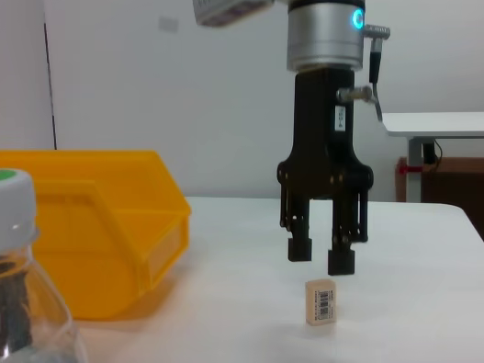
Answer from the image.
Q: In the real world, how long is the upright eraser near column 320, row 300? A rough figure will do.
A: Roughly 4 cm
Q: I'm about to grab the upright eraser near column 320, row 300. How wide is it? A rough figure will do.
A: Roughly 2 cm
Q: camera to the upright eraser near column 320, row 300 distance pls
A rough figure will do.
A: Roughly 42 cm
